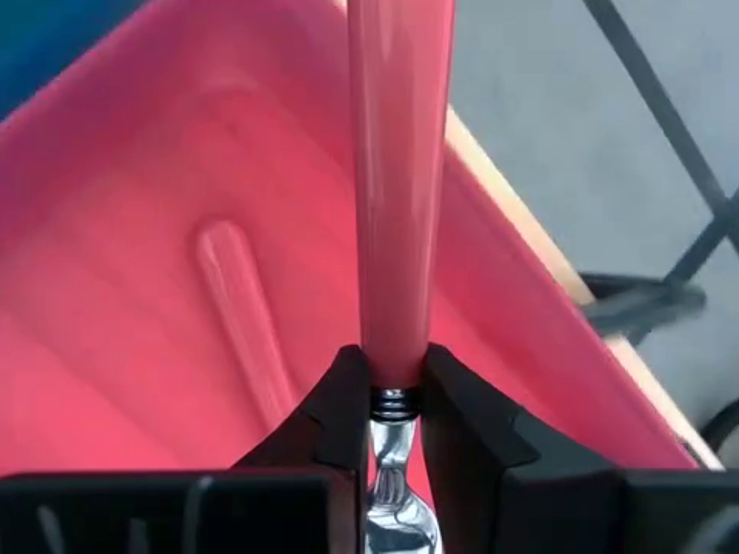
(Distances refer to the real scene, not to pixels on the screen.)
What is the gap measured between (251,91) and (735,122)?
1749mm

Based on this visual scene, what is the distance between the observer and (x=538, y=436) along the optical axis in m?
0.068

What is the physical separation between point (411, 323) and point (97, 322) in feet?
0.422

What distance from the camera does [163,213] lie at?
0.578ft

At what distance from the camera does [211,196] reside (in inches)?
7.11

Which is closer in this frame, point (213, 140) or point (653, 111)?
point (213, 140)

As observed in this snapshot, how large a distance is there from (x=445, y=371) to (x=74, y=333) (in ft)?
0.457

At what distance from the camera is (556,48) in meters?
1.242

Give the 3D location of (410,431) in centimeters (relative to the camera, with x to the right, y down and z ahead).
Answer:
(0.8, 3.2, 10.2)

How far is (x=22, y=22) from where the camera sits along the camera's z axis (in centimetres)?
15.9

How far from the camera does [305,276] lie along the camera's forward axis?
0.193 m

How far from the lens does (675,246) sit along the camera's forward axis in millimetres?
1414

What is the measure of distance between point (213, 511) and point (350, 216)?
0.169 m

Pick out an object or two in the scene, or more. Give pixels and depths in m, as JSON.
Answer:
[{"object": "pink-handled utensil", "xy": [399, 183], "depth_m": 0.085}]

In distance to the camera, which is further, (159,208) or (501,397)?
(159,208)

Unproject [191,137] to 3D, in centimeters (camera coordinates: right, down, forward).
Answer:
(-6.3, -5.0, 17.6)

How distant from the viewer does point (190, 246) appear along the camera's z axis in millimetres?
180
